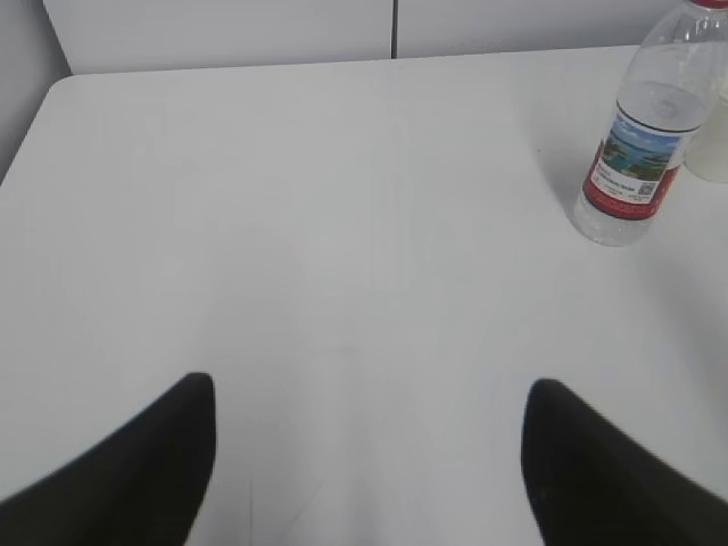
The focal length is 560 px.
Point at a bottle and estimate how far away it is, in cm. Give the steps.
Pixel: (668, 91)
Edges: (618, 99), (692, 136)
Size in the image = sqrt((692 - 618)^2 + (136 - 99)^2) = 83 px
True size ≈ 5.6 cm
Depth = focal length * true size / size in the image = 560 * 5.6 / 83 = 37.8 cm
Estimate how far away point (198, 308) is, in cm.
43.1
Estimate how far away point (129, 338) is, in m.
0.413
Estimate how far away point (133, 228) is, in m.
0.495
